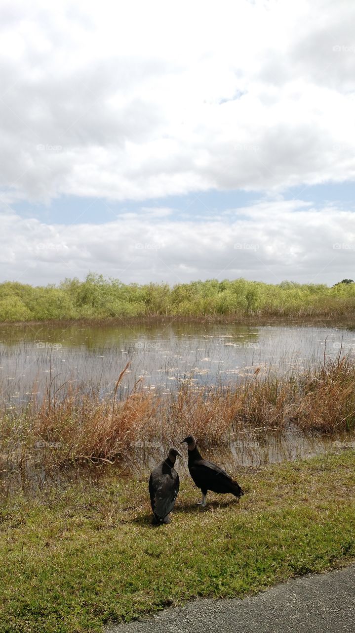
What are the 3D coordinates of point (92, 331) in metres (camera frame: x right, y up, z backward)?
(-7.48, -1.28, -37.28)

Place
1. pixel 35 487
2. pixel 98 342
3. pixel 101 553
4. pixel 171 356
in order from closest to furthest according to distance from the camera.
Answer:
1. pixel 101 553
2. pixel 35 487
3. pixel 171 356
4. pixel 98 342

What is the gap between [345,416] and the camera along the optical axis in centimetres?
1125

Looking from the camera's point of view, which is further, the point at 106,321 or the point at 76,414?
the point at 106,321

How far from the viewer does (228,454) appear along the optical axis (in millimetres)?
9367

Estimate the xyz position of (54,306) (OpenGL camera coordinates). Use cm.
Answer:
(-1401, 115, -4825)

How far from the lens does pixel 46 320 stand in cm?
4775

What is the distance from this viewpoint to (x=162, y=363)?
1925cm

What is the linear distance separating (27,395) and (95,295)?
38889 mm

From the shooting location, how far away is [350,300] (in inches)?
1944

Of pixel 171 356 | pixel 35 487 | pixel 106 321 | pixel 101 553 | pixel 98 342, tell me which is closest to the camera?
pixel 101 553

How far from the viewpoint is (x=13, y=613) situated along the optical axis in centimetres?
386

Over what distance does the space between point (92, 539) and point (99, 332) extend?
3173 cm

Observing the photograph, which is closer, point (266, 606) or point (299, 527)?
point (266, 606)

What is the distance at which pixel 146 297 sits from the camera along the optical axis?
185ft

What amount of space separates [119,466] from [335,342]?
18.1 meters

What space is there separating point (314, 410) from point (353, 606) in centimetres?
752

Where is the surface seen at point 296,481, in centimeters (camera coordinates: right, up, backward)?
(202, -279, -716)

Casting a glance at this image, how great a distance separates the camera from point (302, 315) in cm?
4784

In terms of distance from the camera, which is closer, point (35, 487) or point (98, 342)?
point (35, 487)

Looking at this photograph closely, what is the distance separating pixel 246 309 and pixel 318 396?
137ft

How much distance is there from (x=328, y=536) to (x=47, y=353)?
63.8 ft

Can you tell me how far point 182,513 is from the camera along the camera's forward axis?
606 cm
